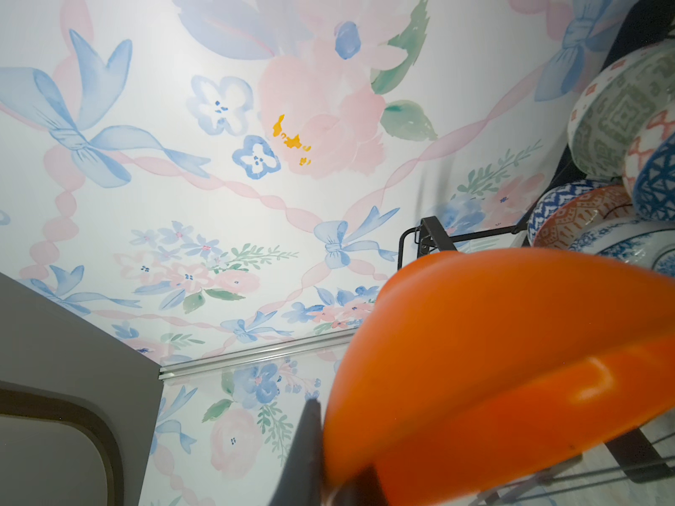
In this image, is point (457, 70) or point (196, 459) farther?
point (196, 459)

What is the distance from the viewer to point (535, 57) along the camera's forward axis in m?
0.333

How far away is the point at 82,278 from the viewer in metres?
0.509

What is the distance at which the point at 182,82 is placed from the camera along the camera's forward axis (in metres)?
0.293

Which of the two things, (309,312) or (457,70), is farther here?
(309,312)

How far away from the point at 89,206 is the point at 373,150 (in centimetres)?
40.8

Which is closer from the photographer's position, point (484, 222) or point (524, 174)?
point (524, 174)

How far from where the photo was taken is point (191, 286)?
57.9 centimetres

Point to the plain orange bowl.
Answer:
(515, 351)

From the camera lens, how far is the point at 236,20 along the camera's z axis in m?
0.262

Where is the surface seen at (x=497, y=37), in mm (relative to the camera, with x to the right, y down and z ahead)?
(170, -215, 309)

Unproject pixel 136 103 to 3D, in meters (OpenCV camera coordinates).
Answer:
(-0.219, -0.152, 0.301)

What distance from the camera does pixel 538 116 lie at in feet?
1.289

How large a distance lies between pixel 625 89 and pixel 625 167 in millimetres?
69

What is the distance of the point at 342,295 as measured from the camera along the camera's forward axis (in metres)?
0.703

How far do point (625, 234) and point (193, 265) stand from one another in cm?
60.2

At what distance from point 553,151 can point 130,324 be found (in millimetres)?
900

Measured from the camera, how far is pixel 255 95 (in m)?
0.315
